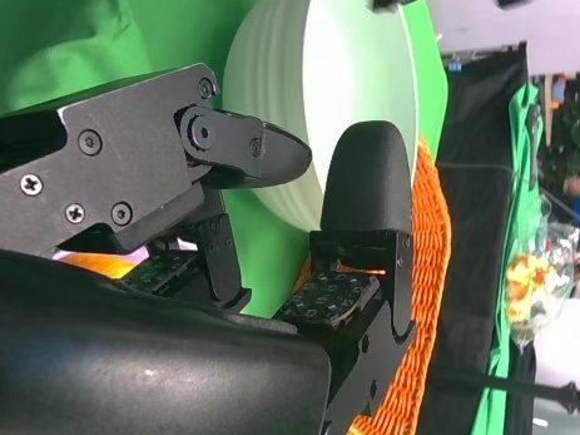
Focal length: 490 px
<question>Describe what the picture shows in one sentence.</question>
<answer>A black robotic gripper reaches toward a white bowl on a green surface, with an orange woven item beside it and a blurry background of black and green cloth, a clear glass vessel and other objects.</answer>
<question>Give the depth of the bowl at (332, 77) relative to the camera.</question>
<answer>35.7 cm</answer>
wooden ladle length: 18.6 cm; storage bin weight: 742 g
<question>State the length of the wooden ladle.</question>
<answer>18.6 cm</answer>
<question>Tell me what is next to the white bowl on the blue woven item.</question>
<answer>The woven item by the white bowl is orange, not blue.</answer>
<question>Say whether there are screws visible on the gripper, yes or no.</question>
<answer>Yes, several screws are visible on the gripper.</answer>
